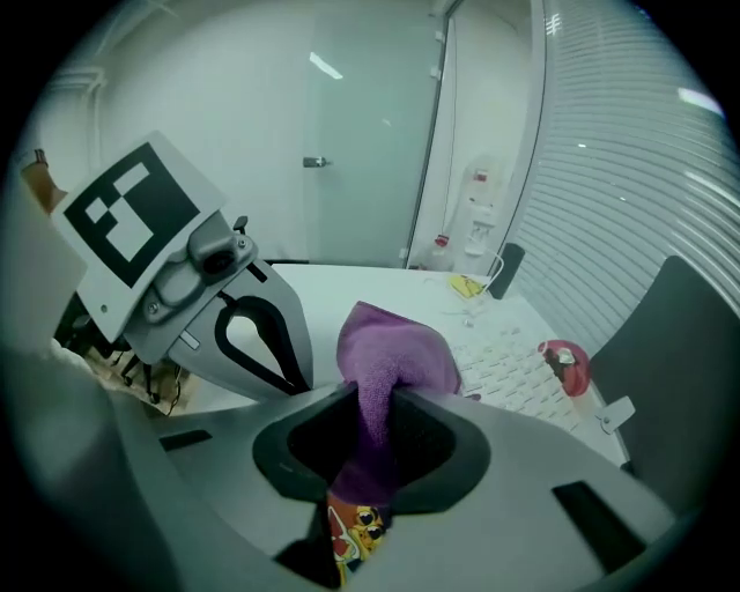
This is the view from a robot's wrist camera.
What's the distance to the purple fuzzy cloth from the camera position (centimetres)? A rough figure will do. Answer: 11
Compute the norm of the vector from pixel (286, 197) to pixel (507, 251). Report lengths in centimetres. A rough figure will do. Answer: 149
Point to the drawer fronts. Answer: not found
